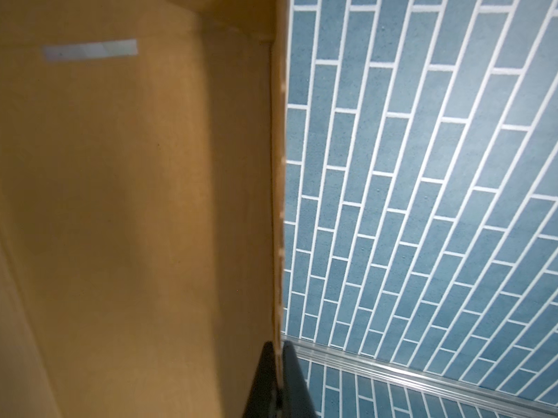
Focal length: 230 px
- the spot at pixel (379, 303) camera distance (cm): 55.3
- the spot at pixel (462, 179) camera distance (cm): 40.7
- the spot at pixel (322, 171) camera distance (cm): 45.6
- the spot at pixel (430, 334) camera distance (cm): 55.6
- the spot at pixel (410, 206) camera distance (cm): 44.5
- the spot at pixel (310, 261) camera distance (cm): 54.7
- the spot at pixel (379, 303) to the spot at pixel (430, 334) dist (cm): 14.3
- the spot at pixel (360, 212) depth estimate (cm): 47.1
